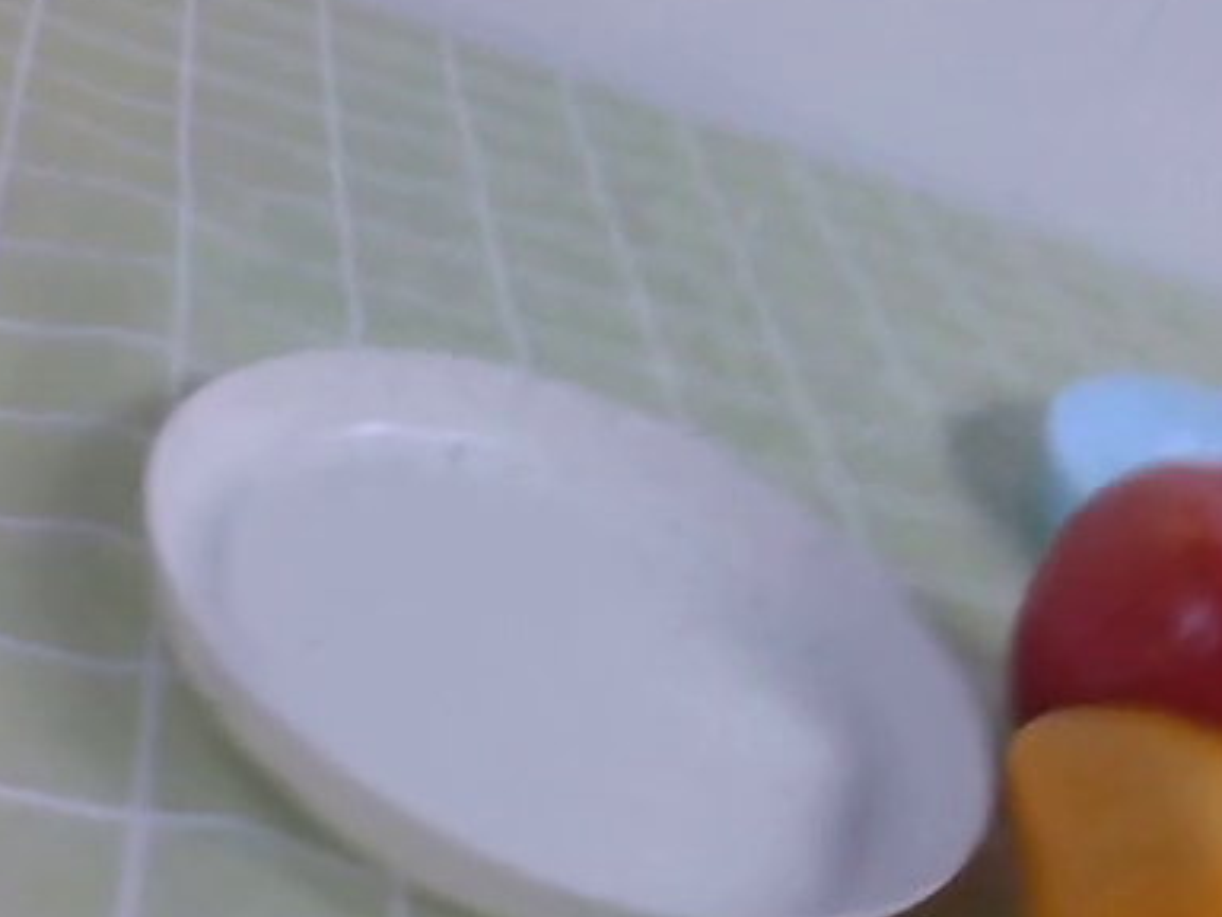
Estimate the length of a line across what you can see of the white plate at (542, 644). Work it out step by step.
Actual size ≈ 17.6 cm
Opposite edges: (146, 504), (983, 827)
Size in the image = √((983 − 146)² + (827 − 504)²) = 897 px
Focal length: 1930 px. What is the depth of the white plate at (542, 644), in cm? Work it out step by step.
Distance from the camera = focal length × actual size ÷ size in the image = 1930 × 17.6 ÷ 897 = 37.9 cm
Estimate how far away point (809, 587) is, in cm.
45.5
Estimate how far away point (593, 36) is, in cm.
72.3
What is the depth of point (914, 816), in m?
0.39
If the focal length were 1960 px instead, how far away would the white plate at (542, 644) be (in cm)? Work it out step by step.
Distance from the camera = focal length × actual size ÷ size in the image = 1960 × 17.6 ÷ 897 = 38.5 cm
